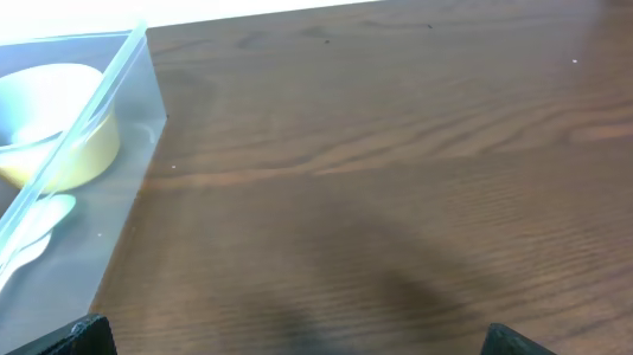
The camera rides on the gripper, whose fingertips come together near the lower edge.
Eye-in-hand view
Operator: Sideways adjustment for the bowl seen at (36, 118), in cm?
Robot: 23.7 cm left to line up with the bowl seen at (36, 118).
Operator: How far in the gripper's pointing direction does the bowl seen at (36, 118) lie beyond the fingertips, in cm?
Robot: Approx. 28.0 cm.
